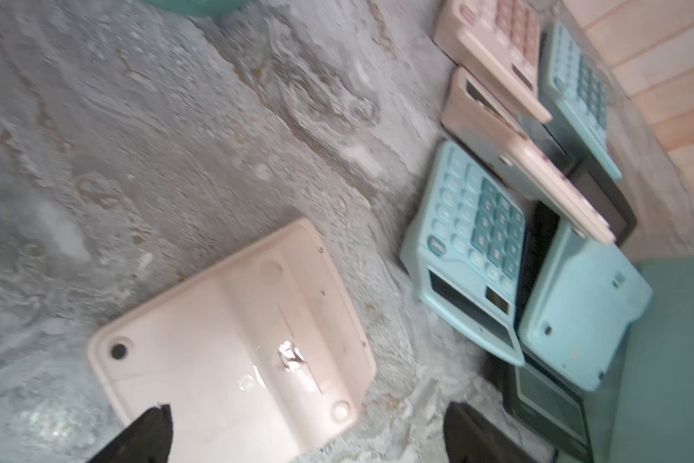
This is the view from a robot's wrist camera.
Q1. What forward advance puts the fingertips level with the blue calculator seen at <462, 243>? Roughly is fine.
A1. About 6 in, forward only.

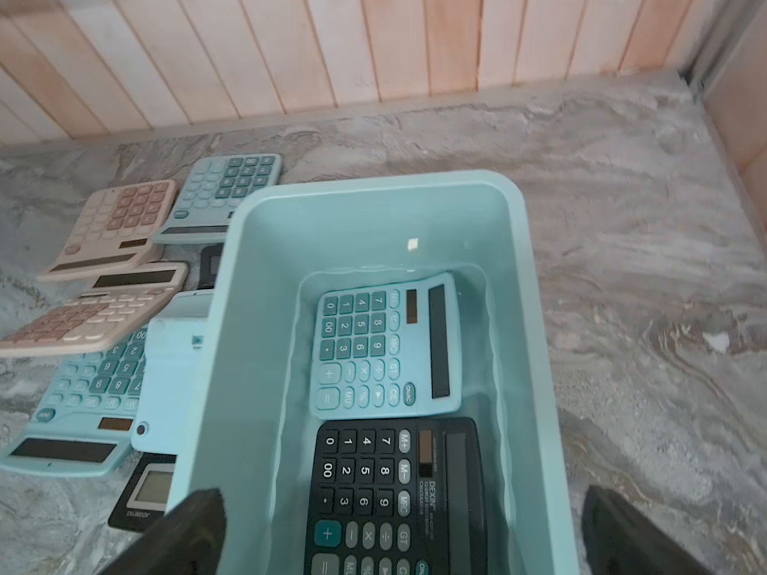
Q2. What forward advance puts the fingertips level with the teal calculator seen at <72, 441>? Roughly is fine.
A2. About 8 in, forward only.

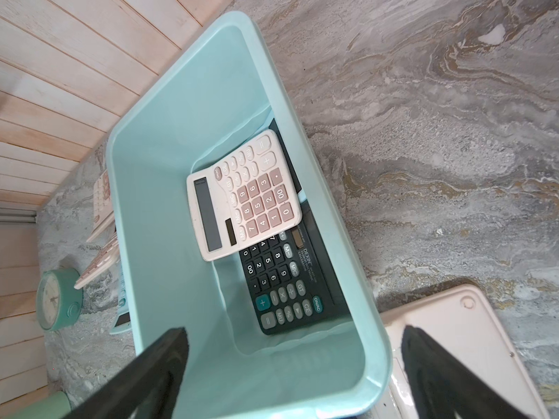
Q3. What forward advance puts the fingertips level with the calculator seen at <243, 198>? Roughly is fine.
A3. About 8 in, forward only.

